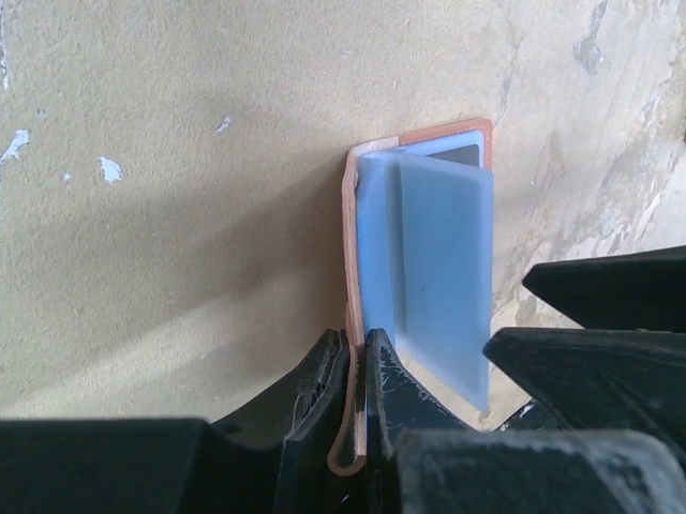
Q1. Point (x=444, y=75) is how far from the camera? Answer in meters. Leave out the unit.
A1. 0.204

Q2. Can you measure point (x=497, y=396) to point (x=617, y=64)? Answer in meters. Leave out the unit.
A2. 0.239

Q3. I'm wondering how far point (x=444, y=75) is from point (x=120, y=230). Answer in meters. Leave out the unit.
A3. 0.147

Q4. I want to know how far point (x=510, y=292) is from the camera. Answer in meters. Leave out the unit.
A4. 0.286

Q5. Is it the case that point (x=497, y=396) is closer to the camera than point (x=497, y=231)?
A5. No

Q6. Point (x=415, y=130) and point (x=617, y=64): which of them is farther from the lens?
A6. point (x=617, y=64)

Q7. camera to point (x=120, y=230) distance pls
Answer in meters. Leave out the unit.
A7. 0.145

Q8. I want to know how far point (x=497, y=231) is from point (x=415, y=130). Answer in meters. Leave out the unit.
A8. 0.091

